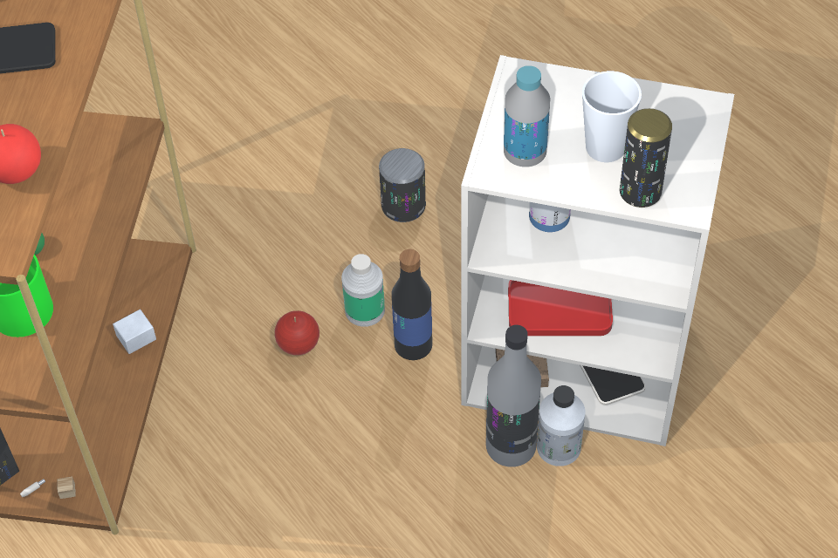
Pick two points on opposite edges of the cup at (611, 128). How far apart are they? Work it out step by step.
Physical size ≈ 11.5 cm
Opposite edges: (611, 71), (611, 161)
Size in the image = 161 − 71 = 90 px
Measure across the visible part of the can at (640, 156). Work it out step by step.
Physical size ≈ 5.1 cm
Opposite edges: (624, 154), (666, 160)
Size in the image = √((666 − 624)² + (160 − 154)²) = 42 px
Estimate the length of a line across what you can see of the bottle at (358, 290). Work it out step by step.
Physical size ≈ 6.1 cm
Opposite edges: (343, 292), (382, 288)
Size in the image = √((382 − 343)² + (292 − 288)²) = 39 px
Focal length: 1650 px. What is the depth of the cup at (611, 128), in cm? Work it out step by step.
Depth = focal length × physical size ÷ size in the image = 1650 × 11.5 ÷ 90 = 210.8 cm
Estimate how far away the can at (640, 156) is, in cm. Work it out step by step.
Depth = focal length × physical size ÷ size in the image = 1650 × 5.1 ÷ 42 = 200.4 cm
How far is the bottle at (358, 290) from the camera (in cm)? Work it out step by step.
Depth = focal length × physical size ÷ size in the image = 1650 × 6.1 ÷ 39 = 258.1 cm
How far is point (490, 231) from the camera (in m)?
2.261
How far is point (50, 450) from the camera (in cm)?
247.1
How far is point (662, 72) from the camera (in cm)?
290.9
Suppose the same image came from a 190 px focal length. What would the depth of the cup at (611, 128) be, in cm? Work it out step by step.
Depth = focal length × physical size ÷ size in the image = 190 × 11.5 ÷ 90 = 24.3 cm
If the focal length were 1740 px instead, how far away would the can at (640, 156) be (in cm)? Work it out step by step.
Depth = focal length × physical size ÷ size in the image = 1740 × 5.1 ÷ 42 = 211.3 cm
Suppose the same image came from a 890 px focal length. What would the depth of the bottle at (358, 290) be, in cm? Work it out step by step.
Depth = focal length × physical size ÷ size in the image = 890 × 6.1 ÷ 39 = 139.2 cm
